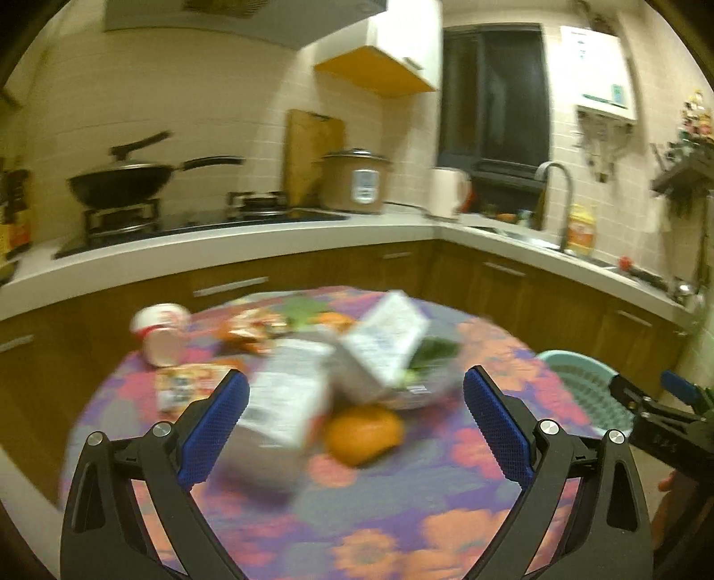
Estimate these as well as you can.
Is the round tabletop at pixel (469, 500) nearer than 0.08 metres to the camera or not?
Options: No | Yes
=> No
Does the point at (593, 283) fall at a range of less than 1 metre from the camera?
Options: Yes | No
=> Yes
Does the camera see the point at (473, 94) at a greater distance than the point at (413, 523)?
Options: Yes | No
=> Yes
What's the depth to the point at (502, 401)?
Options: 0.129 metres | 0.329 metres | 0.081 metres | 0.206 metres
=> 0.081 metres
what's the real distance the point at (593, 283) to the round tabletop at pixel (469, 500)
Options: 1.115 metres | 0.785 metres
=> 0.785 metres
